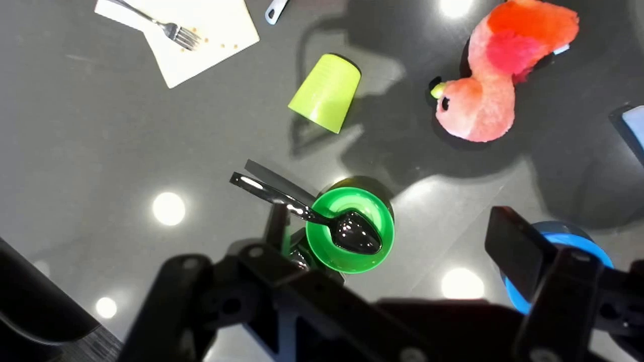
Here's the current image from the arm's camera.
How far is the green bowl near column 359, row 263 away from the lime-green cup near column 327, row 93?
9.4 in

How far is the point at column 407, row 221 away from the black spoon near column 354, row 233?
3.1 in

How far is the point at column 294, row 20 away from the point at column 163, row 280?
19.3 in

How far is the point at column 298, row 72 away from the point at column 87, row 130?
15.0 in

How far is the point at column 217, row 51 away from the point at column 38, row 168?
16.0 in

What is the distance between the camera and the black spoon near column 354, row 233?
20.5 in

